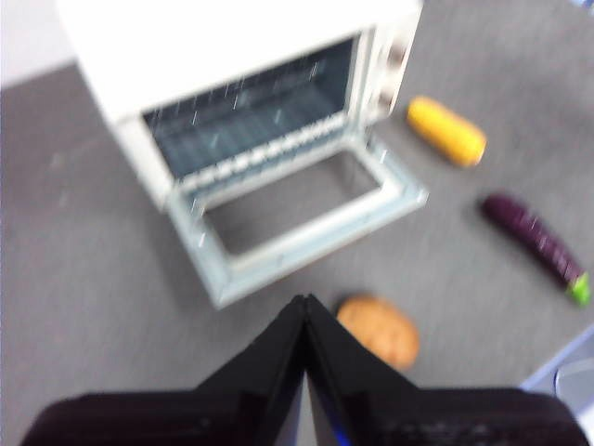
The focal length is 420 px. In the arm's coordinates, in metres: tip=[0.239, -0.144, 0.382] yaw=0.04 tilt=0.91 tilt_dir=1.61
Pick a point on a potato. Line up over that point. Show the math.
Potato: pixel (380, 329)
Where the gripper would land: (307, 440)
Error right in the image ≈ 0.079 m
Error up in the image ≈ 0.102 m
Image right, in the arm's axes = (cos(yaw), sin(yaw)) = (cos(0.04), sin(0.04)) = (0.999, 0.040)
Image up, in the arm's axes = (-sin(yaw), cos(yaw)) = (-0.040, 0.999)
Move = error right × image right + error up × image up = 0.079 × (0.999, 0.040) + 0.102 × (-0.040, 0.999) = (0.075, 0.105) m
Target = tip + move = (0.239, -0.144) + (0.075, 0.105) = (0.314, -0.039) m
Distance to move = √(0.075² + 0.105²) = 0.129 m
Lined up already (within 0.02 m)? 0.129 ≥ 0.02, so no
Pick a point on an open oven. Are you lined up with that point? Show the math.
Open oven: pixel (233, 56)
Where the gripper would land: (307, 440)
Error right in the image ≈ -0.072 m
Error up in the image ≈ 0.326 m
Image right, in the arm's axes = (cos(yaw), sin(yaw)) = (cos(0.04), sin(0.04)) = (0.999, 0.040)
Image up, in the arm's axes = (-sin(yaw), cos(yaw)) = (-0.040, 0.999)
Move = error right × image right + error up × image up = -0.072 × (0.999, 0.040) + 0.326 × (-0.040, 0.999) = (-0.085, 0.323) m
Target = tip + move = (0.239, -0.144) + (-0.085, 0.323) = (0.154, 0.179) m
Distance to move = √((-0.085)² + 0.323²) = 0.334 m
Lined up (within 0.02 m)? 0.334 ≥ 0.02, so no
